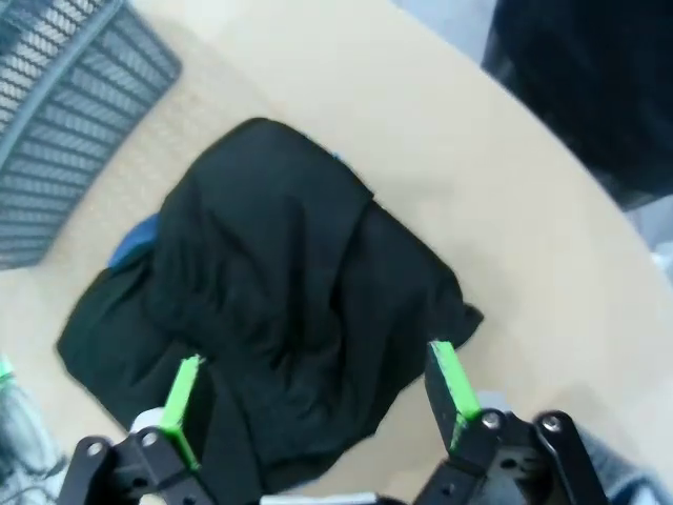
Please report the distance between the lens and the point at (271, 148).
around 8.7 in
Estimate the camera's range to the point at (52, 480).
around 13.6 in
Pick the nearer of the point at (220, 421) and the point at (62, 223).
the point at (220, 421)
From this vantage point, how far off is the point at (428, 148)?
around 11.3 in
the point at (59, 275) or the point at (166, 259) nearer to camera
the point at (166, 259)
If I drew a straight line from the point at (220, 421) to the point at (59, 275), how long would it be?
around 10.2 in
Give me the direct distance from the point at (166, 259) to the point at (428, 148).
around 8.2 in
